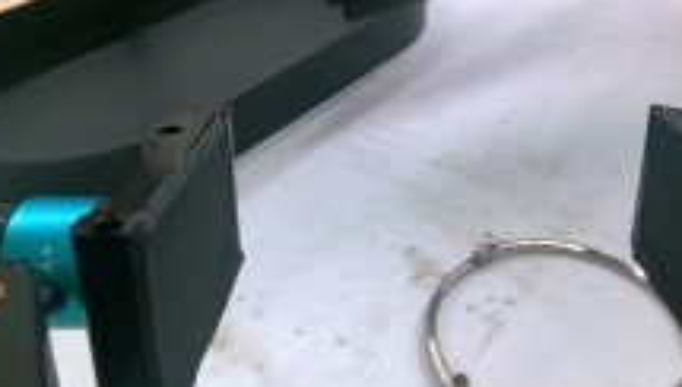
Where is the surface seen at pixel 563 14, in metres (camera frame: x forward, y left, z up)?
(0.415, -0.138, 0.111)

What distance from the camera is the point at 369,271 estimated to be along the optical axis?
251mm

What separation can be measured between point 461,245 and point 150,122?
6.36 inches

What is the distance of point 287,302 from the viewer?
0.790 feet

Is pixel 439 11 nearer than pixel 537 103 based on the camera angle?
No

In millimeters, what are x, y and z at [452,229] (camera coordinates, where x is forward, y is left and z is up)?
(267, -43, -14)

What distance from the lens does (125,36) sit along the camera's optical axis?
400mm

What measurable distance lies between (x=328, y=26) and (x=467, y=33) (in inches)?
3.26

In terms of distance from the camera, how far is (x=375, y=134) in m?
0.317

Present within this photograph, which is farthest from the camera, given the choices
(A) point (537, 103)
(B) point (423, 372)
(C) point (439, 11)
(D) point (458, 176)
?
(C) point (439, 11)

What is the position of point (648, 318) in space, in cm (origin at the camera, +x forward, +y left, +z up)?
(23.0, -10.4, -4.2)

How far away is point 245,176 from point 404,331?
105 millimetres

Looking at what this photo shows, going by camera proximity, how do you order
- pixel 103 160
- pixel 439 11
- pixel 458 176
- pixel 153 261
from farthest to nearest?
pixel 439 11
pixel 458 176
pixel 103 160
pixel 153 261

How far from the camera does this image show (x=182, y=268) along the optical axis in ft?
0.279

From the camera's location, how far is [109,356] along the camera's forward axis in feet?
0.251

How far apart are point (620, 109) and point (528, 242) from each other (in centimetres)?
11.6

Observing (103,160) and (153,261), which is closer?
(153,261)

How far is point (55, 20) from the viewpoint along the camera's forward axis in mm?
376

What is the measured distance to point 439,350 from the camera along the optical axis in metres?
0.221

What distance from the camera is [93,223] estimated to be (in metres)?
0.075

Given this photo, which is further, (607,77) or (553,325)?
(607,77)

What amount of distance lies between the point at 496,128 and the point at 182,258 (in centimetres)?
25.5

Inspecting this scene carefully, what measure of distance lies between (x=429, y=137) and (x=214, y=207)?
22.7cm
